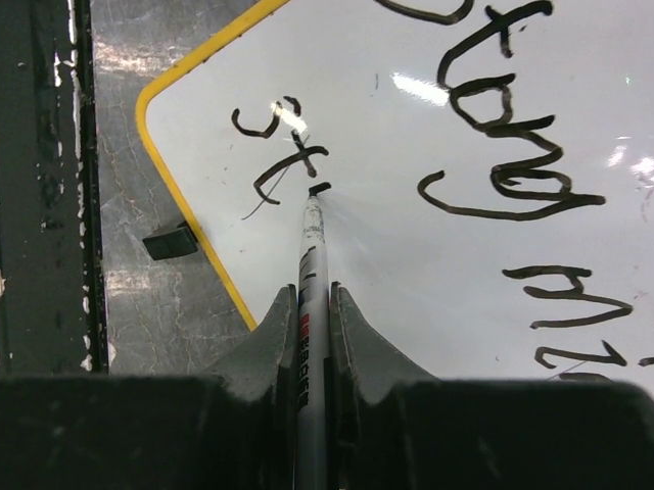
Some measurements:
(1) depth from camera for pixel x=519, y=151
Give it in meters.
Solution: Somewhere near 0.149 m.
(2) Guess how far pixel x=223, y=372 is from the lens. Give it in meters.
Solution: 0.077 m, roughly.
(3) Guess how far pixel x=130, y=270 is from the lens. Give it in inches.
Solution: Approximately 9.5 in.
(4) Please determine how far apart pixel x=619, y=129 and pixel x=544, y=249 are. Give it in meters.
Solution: I'd say 0.046 m.
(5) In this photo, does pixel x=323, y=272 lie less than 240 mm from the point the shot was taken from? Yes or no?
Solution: Yes
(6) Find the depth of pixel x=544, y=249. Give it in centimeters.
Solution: Around 15.9 cm.
